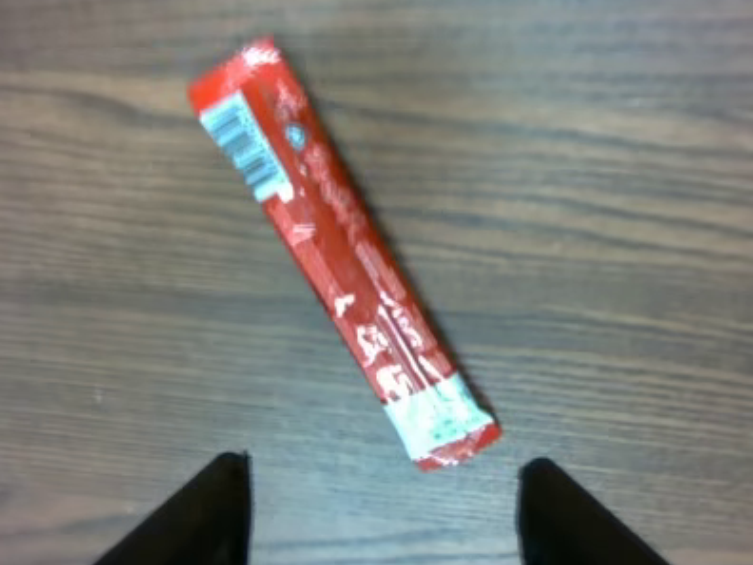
Q: Fingertips to the slim red stick packet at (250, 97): how far, in meters? A rough figure will do. Answer in JSON.
A: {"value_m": 0.13}
